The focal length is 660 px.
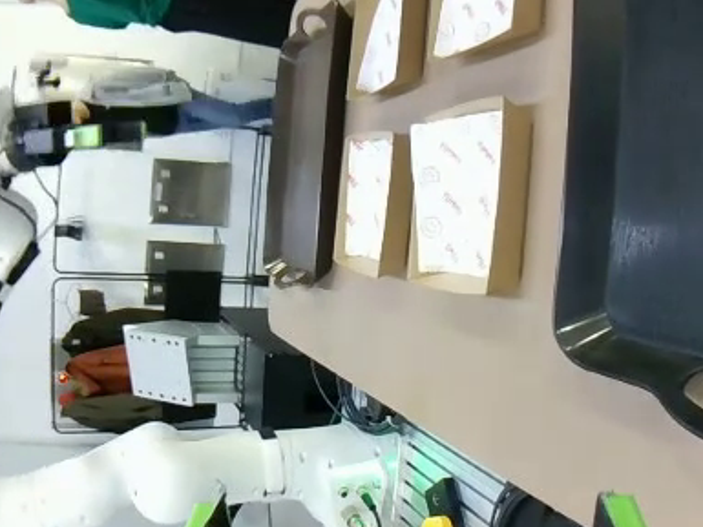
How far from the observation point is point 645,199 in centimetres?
35.4

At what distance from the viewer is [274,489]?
95.5 centimetres

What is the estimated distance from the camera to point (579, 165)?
0.388 m

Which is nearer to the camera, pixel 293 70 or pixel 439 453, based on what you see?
pixel 439 453

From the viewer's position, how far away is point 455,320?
0.559m

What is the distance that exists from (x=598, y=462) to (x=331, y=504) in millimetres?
654

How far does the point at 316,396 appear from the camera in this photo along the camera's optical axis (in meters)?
1.825

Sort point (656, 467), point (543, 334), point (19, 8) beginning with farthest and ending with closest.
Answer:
point (19, 8) > point (543, 334) > point (656, 467)

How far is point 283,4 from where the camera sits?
2.831 meters

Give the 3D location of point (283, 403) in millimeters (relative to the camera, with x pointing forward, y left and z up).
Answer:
(1770, 187, -380)

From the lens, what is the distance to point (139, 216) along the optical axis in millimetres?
4039

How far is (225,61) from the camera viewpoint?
4193 millimetres

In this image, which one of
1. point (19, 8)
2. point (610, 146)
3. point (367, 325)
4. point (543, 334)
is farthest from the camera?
point (19, 8)

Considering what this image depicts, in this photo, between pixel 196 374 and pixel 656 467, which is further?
pixel 196 374

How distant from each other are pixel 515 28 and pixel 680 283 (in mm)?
238

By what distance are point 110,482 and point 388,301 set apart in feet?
1.637

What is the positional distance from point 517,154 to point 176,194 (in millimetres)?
3882

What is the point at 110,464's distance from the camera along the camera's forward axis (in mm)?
880

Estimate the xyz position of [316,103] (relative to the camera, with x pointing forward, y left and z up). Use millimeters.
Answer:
(938, 51, 232)

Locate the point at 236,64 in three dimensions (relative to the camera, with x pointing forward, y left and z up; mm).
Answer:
(4214, 765, 1318)

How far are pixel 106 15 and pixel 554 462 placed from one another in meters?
2.702

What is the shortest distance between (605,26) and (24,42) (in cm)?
436.2

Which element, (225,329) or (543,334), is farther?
(225,329)
